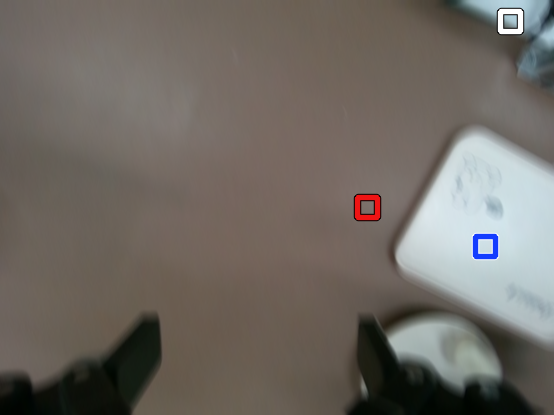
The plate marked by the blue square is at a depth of 0.48 meters.
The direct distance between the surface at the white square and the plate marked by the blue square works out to 0.30 meters.
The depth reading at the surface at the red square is 0.47 meters.
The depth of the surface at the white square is 0.42 meters.
